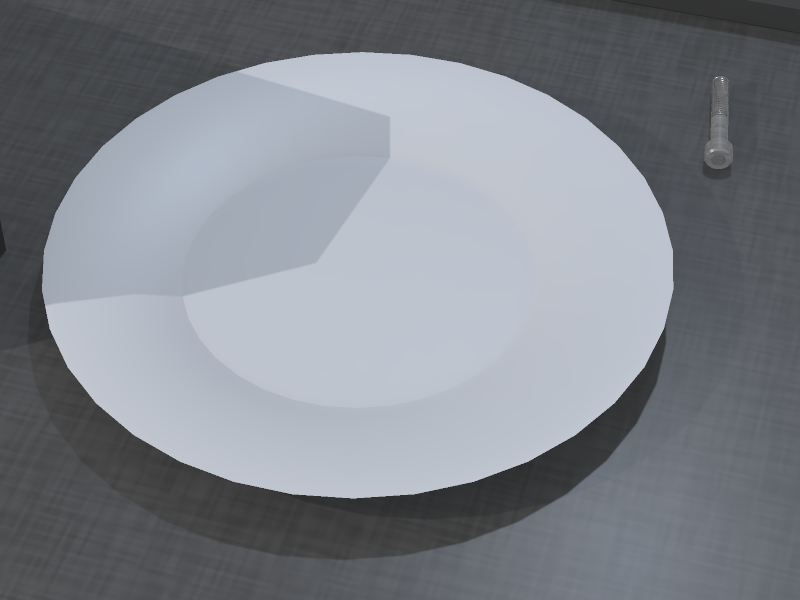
Along the viewing direction, how far away is pixel (528,94)? Round it. 0.66 meters
Find the depth of pixel (212,225). Round it. 0.63 meters
What distance is pixel (230,132) from the camera at? Round it. 0.66 meters
0.81 meters: is the plate @ (357,275) farther than that from the camera? no
Find the depth of the bolt @ (719,127). Round it. 0.66 meters
Where along the depth axis is pixel (207,239), counting from the camera? Round it. 0.63 meters
